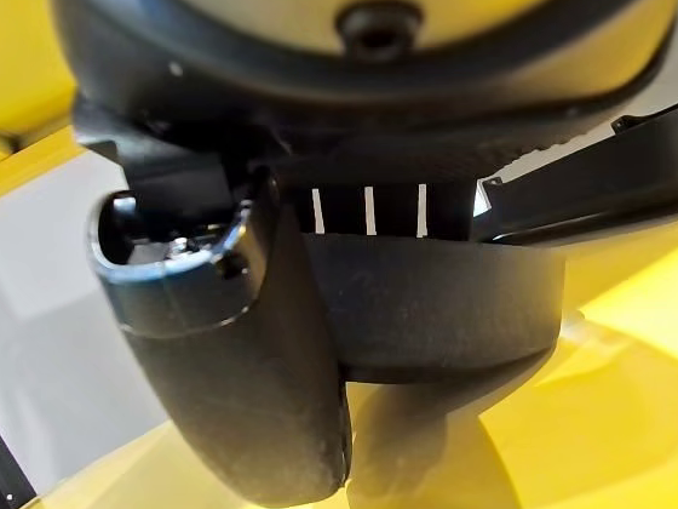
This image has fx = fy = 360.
Find the distance between the spot at (x=177, y=372) and the spot at (x=460, y=447).
A: 0.144 meters B: 0.252 meters C: 0.083 meters
-> C: 0.083 meters
How far off is the spot at (x=340, y=287) from whoever took this picture?
A: 0.045 meters B: 0.025 meters C: 0.078 meters D: 0.137 meters
-> C: 0.078 meters
At what distance from the camera does the spot at (x=177, y=372) appear?
A: 0.041 meters B: 0.018 meters C: 0.061 meters D: 0.027 meters
-> C: 0.061 meters
Not the pixel distance, the real one: how far is the spot at (x=574, y=372) from the spot at (x=270, y=502)?
A: 0.132 meters B: 0.092 meters
-> B: 0.092 meters
In this picture, how far from the camera is the spot at (x=270, y=502)?
A: 0.140 meters B: 0.043 meters C: 0.078 meters
-> C: 0.078 meters
